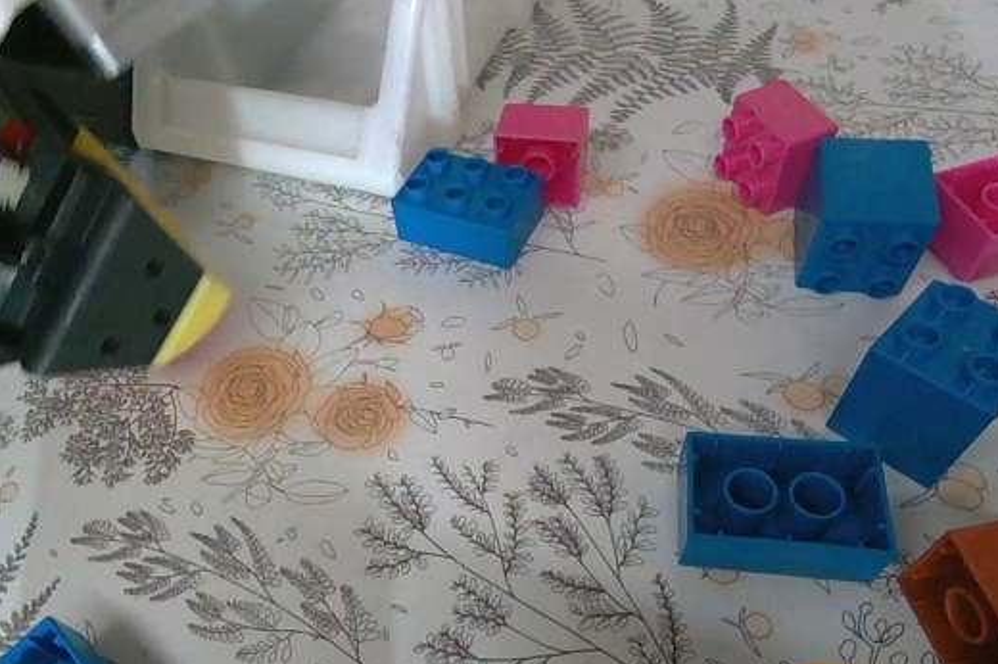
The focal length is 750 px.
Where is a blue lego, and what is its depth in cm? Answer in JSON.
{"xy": [793, 507], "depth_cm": 18.9}
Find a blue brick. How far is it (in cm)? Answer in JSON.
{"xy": [465, 206], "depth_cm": 26.9}
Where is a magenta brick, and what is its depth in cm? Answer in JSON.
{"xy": [772, 127], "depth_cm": 25.0}
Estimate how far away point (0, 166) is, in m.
0.176
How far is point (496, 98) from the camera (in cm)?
33.2
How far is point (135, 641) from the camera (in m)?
0.221
